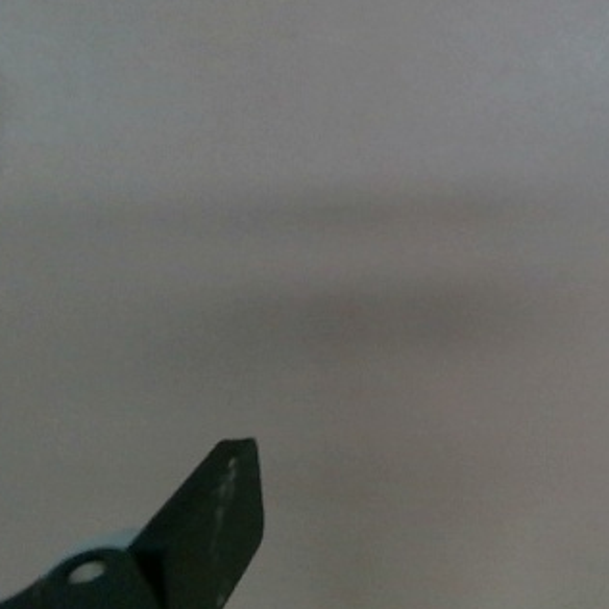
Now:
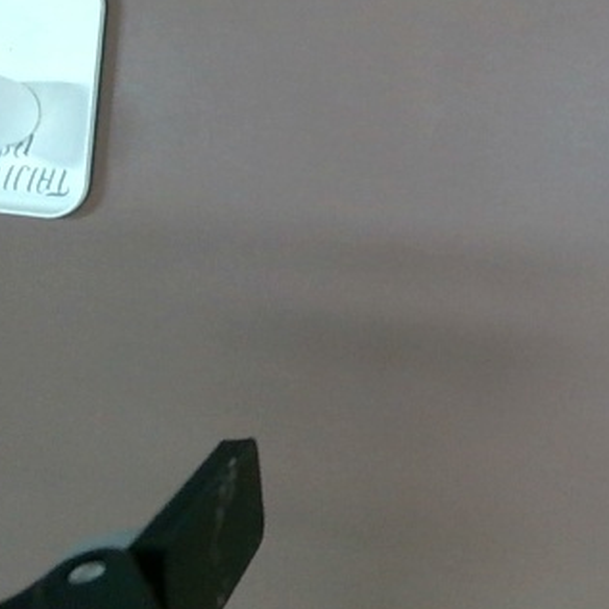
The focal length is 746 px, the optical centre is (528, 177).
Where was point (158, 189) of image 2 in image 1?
[43, 159]
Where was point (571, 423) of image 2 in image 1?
[526, 350]
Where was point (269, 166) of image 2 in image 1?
[165, 119]
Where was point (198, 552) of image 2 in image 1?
on the gripper
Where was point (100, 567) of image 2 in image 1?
on the gripper
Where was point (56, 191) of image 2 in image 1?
out of view
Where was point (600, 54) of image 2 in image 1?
out of view
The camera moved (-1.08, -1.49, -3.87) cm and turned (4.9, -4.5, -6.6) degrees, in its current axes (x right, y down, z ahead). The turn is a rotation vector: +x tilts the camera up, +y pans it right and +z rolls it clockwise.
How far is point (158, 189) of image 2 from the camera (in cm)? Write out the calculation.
Match in image 1: (43, 159)
Lens distortion: too large to triangulate
Depth by eye ≈ 65.2 cm
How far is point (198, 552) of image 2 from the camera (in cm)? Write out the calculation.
Match in image 1: it moves with the camera, so can't triangulate
Depth by eye ≈ 12.0 cm
